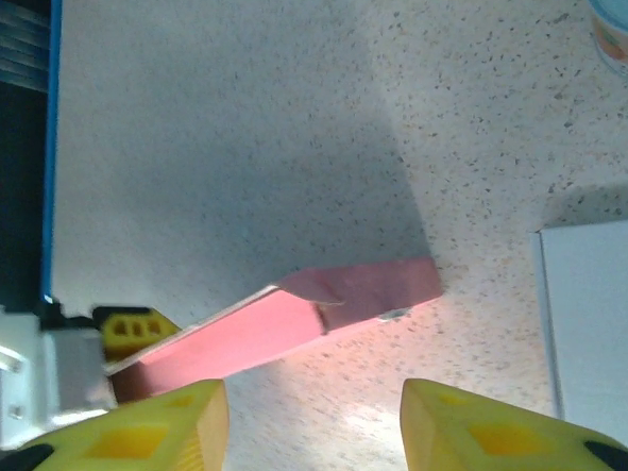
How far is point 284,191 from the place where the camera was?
36.4 cm

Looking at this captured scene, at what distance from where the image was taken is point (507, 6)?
0.844 feet

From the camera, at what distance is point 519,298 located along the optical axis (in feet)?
0.813

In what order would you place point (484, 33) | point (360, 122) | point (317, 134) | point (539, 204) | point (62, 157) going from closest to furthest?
point (539, 204)
point (484, 33)
point (360, 122)
point (317, 134)
point (62, 157)

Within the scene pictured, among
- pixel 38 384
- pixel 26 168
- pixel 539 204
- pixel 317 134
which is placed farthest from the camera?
pixel 26 168

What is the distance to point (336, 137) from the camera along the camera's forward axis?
332 millimetres

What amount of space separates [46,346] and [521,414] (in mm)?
188

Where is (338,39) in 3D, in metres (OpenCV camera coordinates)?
(0.019, -0.155, 0.333)

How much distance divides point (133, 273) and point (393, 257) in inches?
14.00

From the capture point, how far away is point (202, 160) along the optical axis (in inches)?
17.13

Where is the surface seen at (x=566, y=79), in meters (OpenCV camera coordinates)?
(0.143, -0.088, 0.237)

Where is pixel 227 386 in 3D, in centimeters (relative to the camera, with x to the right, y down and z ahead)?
(-8.4, 14.8, 40.1)

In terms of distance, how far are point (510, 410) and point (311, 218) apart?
0.278 m

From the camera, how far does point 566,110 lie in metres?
0.236

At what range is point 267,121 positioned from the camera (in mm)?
379

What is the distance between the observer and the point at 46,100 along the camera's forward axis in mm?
711

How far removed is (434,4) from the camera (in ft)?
0.938

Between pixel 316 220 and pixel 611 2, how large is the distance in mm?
223

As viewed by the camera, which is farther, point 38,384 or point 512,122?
point 512,122

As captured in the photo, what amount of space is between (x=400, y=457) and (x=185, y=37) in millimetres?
458

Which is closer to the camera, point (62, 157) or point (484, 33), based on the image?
point (484, 33)

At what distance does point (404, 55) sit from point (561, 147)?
125 mm

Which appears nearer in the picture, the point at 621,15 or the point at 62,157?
the point at 621,15
